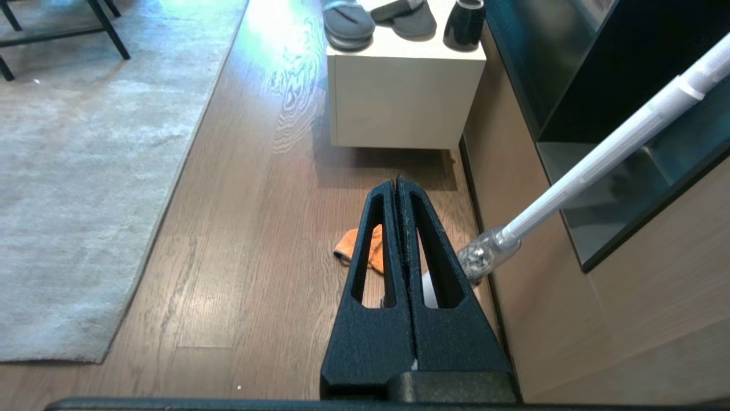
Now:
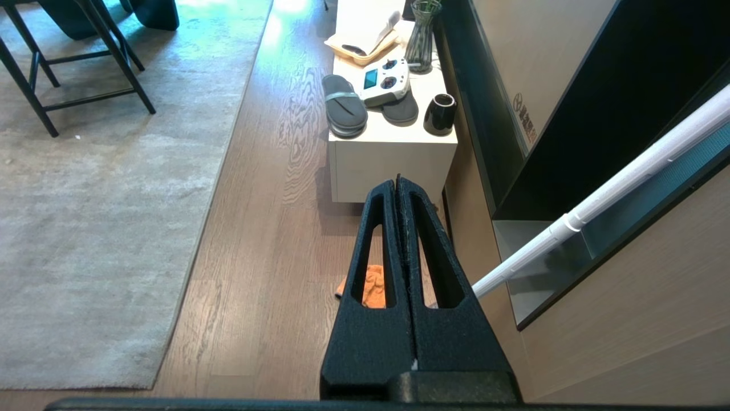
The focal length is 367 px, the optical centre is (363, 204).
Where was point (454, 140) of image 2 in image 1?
[481, 57]
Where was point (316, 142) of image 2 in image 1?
[314, 91]
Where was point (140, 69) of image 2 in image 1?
[116, 15]
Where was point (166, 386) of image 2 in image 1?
[120, 359]
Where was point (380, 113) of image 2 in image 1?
[389, 27]
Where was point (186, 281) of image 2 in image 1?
[154, 236]
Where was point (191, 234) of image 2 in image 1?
[163, 185]
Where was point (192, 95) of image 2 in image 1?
[173, 41]
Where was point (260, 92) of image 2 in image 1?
[251, 41]
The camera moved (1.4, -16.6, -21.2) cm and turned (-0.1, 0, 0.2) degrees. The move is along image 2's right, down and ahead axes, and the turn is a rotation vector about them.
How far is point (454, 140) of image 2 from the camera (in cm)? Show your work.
Match in image 1: (481, 57)
Lens distortion: small
Corrected for the turn = (481, 57) rotated by (0.1, 0, -0.2) degrees = (481, 56)
Parallax in y = 56 − 140 = -84 px
Pixels from centre = 56 − 204 = -148 px
Depth = (focal length × move down − pixels from centre × move ahead) ÷ parallax = (367 × (-16.6) − (-148) × (-21.2)) ÷ (-84) = (-6092.2 − 3137.6) ÷ (-84) = -9229.8 ÷ (-84) = 109.9 cm
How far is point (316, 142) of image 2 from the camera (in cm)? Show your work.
Match in image 1: (314, 91)
Lens distortion: small
Corrected for the turn = (314, 91) rotated by (0.1, 0, -0.2) degrees = (314, 90)
Parallax in y = 90 − 142 = -52 px
Pixels from centre = 90 − 204 = -114 px
Depth = (focal length × move down − pixels from centre × move ahead) ÷ parallax = (367 × (-16.6) − (-114) × (-21.2)) ÷ (-52) = (-6092.2 − 2416.8) ÷ (-52) = -8509 ÷ (-52) = 163.6 cm
